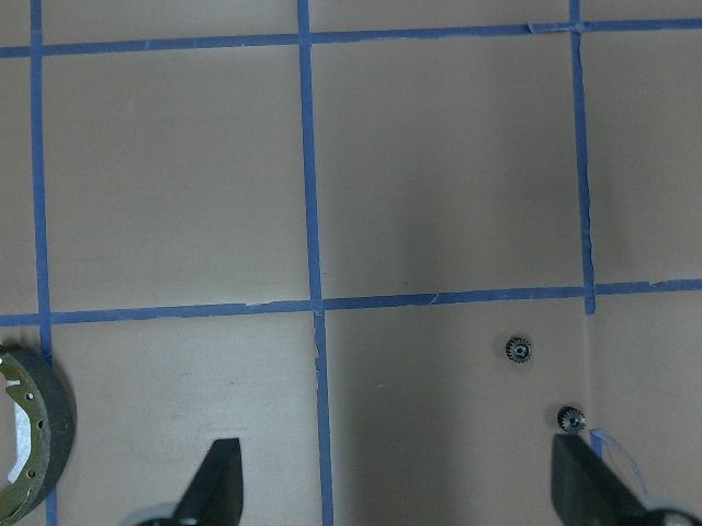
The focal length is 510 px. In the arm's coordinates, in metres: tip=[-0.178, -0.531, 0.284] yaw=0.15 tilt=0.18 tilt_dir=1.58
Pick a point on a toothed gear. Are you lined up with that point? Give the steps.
Toothed gear: pixel (572, 419)
Where the gripper would land: (362, 352)
Offset right in the picture ≈ 0.182 m
Offset up in the picture ≈ -0.061 m
Picture right, in the arm's axes = (cos(yaw), sin(yaw)) = (cos(0.15), sin(0.15)) = (0.989, 0.149)
Picture up, in the arm's axes = (-sin(yaw), cos(yaw)) = (-0.149, 0.989)
Move = offset right × picture right + offset up × picture up = 0.182 × (0.989, 0.149) + (-0.061) × (-0.149, 0.989) = (0.189, -0.033) m
Target = tip + move = (-0.178, -0.531) + (0.189, -0.033) = (0.011, -0.564) m
Length of the move = √(0.189² + (-0.033)²) = 0.192 m
Lined up (within 0.02 m)? 0.192 ≥ 0.02, so no
